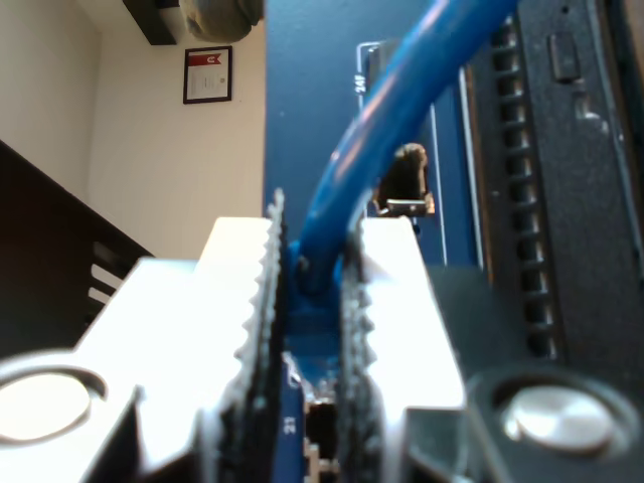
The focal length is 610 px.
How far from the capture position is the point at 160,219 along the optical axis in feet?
13.776

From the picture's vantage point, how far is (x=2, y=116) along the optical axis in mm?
3506

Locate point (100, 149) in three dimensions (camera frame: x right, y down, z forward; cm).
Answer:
(-165.1, -64.7, 444.4)

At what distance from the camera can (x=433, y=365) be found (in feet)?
0.227

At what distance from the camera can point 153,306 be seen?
0.082 m

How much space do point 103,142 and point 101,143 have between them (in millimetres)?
17

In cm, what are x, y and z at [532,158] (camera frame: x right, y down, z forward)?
(4.5, -1.8, 13.5)

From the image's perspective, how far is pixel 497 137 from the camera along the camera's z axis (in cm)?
13.8

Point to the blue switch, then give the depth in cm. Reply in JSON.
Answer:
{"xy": [322, 91], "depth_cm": 16.1}

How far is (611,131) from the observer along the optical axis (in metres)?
0.134

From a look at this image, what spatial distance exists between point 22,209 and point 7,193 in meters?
0.014

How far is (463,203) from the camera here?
143 millimetres

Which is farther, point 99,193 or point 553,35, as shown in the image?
point 99,193

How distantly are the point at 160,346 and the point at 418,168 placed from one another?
0.093 meters

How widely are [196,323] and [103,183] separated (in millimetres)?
4519

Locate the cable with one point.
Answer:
(404,101)

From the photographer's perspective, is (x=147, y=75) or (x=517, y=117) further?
(x=147, y=75)

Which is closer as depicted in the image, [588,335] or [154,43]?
[588,335]

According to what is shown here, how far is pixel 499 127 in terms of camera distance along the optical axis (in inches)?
5.46
